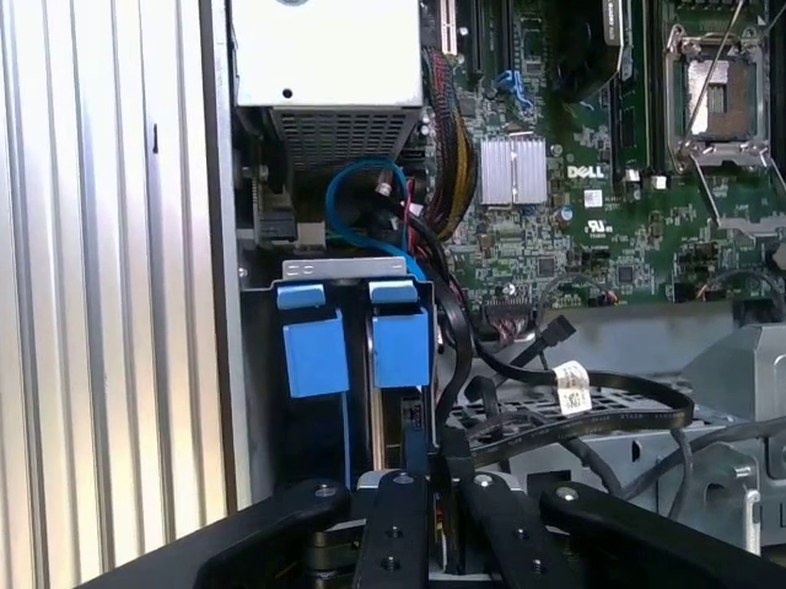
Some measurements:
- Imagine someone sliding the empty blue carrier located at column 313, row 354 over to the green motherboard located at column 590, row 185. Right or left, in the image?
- Right.
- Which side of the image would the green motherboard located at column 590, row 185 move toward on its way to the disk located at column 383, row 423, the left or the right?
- Left.
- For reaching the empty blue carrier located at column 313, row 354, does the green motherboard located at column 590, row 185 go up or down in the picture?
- Down.
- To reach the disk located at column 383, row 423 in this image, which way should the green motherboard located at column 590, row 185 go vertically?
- Down.
